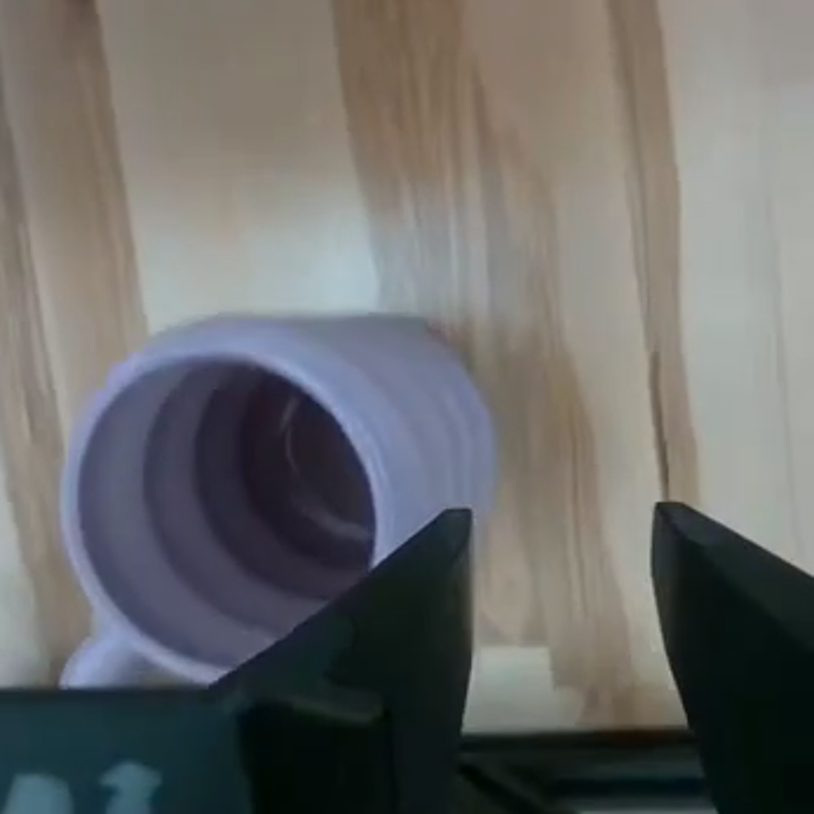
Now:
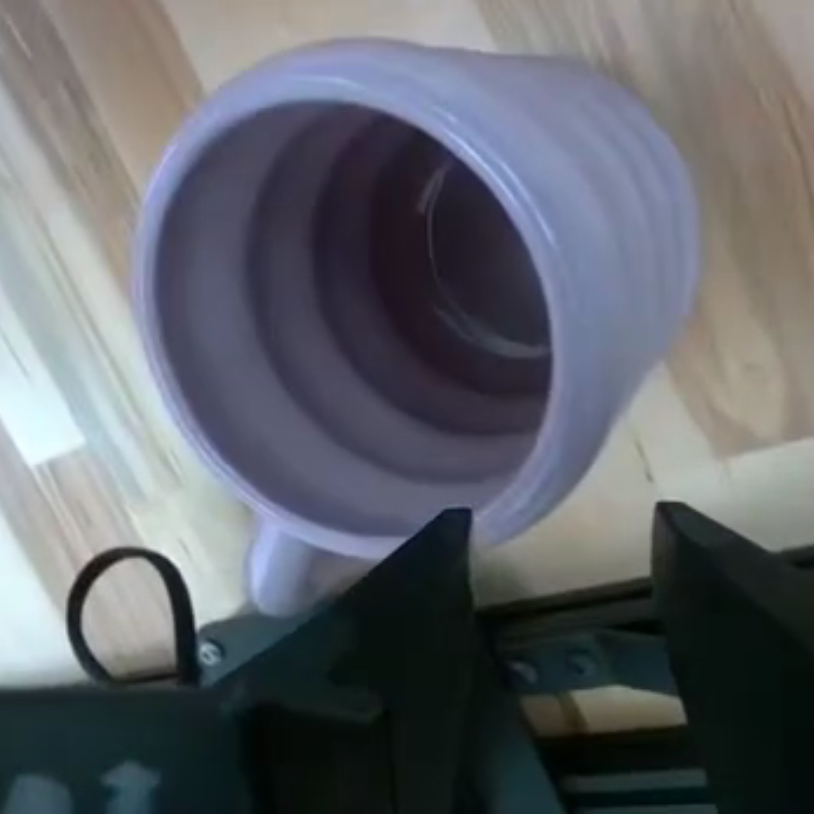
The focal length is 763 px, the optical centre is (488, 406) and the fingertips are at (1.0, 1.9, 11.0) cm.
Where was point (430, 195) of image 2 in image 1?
[289, 417]
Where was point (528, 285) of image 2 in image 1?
[363, 491]
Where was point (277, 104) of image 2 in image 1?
[199, 358]
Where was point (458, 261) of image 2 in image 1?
[310, 463]
